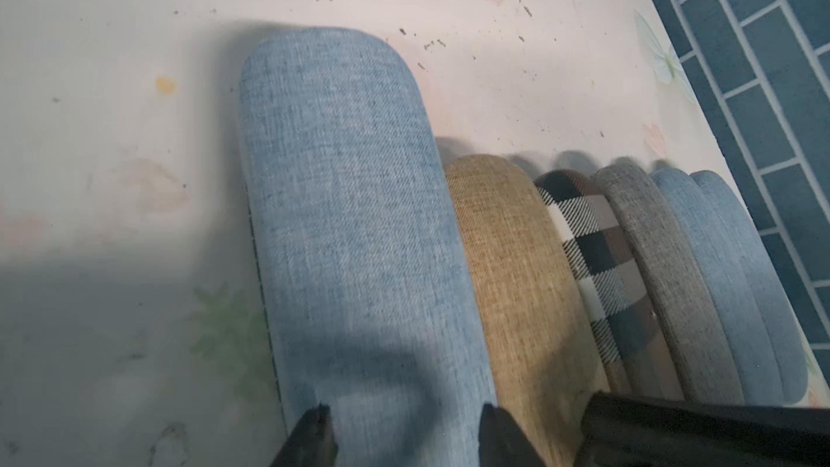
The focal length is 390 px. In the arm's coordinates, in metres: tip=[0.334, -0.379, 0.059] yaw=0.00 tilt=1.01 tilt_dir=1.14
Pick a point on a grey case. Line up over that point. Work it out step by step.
Grey case: pixel (645, 241)
Spot straight below the gripper: (394, 412)
Offset right in the image ~ 0.150 m
Offset up in the image ~ 0.066 m
Image right, in the arm's axes = (cos(yaw), sin(yaw)) = (cos(0.00), sin(0.00)) = (1.000, 0.000)
Image up, in the arm's axes = (-sin(yaw), cos(yaw)) = (0.000, 1.000)
Move = offset right * image right + offset up * image up = 0.150 * (1.000, 0.000) + 0.066 * (0.000, 1.000) = (0.150, 0.066) m
Goal = tip + move = (0.334, -0.379) + (0.150, 0.066) = (0.484, -0.313) m
Length of the move = sqrt(0.150**2 + 0.066**2) = 0.164 m
Lined up before moving (within 0.02 m)? 0.164 >= 0.02, so no
